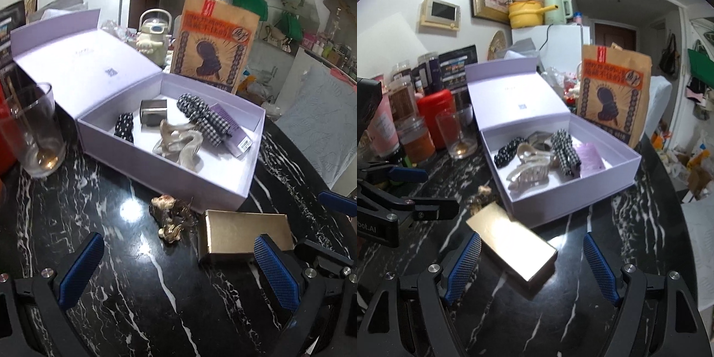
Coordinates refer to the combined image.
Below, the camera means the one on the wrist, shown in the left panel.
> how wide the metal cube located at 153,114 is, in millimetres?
~42 mm
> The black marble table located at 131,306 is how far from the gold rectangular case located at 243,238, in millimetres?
~124 mm
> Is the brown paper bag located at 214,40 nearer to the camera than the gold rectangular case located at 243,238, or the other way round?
the gold rectangular case
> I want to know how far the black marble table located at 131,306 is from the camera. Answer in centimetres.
~13.7 cm
